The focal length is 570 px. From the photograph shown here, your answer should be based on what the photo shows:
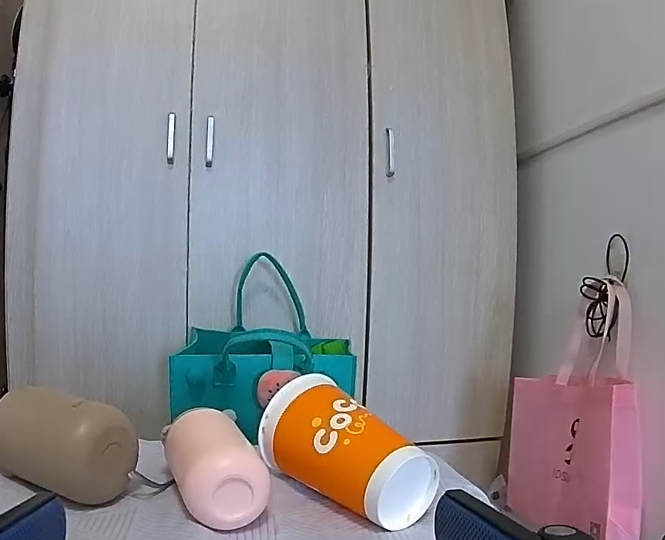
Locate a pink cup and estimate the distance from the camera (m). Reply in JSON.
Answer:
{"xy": [219, 470], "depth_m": 0.336}

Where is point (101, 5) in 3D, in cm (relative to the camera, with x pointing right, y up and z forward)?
(-42.7, 54.3, 98.4)

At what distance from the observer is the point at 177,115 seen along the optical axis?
103.2cm

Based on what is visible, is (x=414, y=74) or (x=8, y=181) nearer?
(x=8, y=181)

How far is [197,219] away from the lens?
1041 millimetres

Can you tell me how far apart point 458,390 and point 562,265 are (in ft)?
1.13

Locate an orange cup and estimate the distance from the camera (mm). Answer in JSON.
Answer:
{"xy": [347, 451], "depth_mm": 383}

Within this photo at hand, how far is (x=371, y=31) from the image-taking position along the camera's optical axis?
1.14 meters

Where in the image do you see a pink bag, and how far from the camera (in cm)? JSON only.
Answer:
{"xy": [574, 458], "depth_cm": 84.7}

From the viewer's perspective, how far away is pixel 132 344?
3.306 ft

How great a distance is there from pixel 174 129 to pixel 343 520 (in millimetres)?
847

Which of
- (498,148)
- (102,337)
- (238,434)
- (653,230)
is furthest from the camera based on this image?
(498,148)

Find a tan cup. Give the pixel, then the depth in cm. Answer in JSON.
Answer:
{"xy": [62, 444], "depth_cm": 34.4}

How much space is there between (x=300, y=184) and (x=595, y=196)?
557 millimetres

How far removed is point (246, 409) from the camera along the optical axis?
864 millimetres

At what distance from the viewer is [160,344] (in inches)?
40.21

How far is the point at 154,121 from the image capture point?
1019 millimetres

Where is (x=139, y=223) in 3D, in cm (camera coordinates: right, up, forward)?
(-35.1, 9.3, 101.3)

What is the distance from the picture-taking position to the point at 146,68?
101.4 centimetres

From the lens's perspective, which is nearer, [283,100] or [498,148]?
[283,100]

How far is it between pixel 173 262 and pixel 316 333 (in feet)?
0.99
